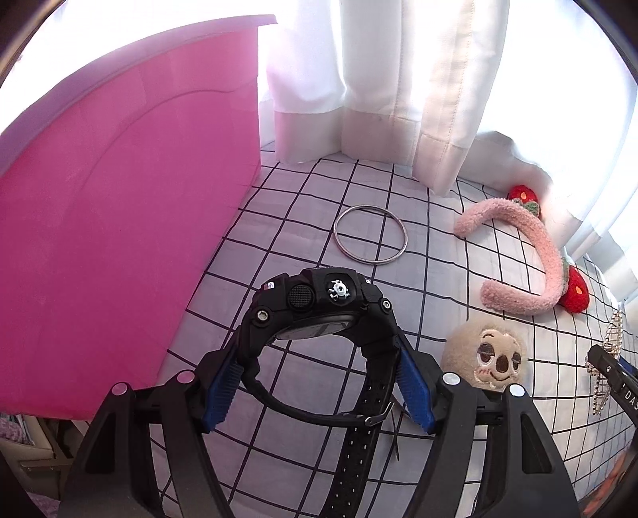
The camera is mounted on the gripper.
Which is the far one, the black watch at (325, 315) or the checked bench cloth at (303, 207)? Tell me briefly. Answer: Farther: the checked bench cloth
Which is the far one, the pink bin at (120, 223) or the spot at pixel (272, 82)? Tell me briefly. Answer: Farther: the spot at pixel (272, 82)
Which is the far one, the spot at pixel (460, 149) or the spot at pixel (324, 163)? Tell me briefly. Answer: Farther: the spot at pixel (324, 163)
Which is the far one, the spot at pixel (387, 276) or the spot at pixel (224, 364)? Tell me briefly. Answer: Farther: the spot at pixel (387, 276)
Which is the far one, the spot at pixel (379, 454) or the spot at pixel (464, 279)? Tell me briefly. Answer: Farther: the spot at pixel (464, 279)
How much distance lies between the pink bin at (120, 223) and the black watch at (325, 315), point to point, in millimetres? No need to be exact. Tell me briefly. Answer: Best guess: 106 mm.
